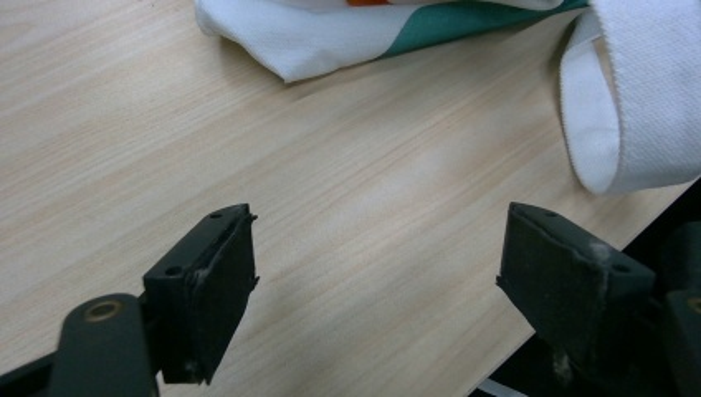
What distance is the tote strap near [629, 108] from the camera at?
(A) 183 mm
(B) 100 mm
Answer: (B) 100 mm
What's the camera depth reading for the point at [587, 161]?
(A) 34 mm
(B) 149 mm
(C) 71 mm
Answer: (B) 149 mm
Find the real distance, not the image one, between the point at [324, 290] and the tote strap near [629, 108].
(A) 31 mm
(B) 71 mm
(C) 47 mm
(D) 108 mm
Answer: (D) 108 mm
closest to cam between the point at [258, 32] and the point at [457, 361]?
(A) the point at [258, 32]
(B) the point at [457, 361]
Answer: (B) the point at [457, 361]
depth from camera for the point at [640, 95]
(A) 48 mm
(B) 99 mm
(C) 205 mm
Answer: (B) 99 mm
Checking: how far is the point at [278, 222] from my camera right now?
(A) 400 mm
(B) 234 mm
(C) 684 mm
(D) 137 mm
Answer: (D) 137 mm
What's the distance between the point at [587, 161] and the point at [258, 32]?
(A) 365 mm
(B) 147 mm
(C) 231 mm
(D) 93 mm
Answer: (B) 147 mm
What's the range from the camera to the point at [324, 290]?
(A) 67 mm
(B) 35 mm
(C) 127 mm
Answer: (C) 127 mm
